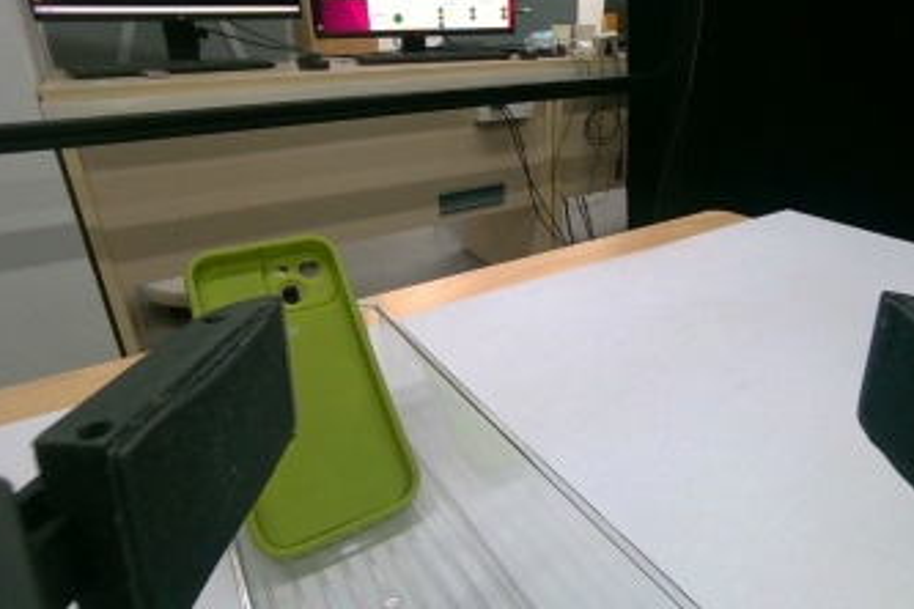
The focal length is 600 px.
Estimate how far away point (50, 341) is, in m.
1.213
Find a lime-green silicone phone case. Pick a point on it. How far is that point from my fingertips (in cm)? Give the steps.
Where the fingertips would meet: at (566, 312), depth ≈ 11.2 cm
Lime-green silicone phone case: at (341, 484), depth ≈ 27.2 cm
Ahead = object depth - fingertip depth = 27.2 - 11.2 = 16.0 cm
Right of the fingertips ≈ -8.8 cm
Down from the fingertips ≈ 8.9 cm
Straight-line distance = √(ahead² + right² + down²) = √(16.0² + (-8.8)² + 8.9²) = 20.3 cm
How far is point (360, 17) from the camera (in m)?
1.680
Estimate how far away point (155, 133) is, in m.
0.954
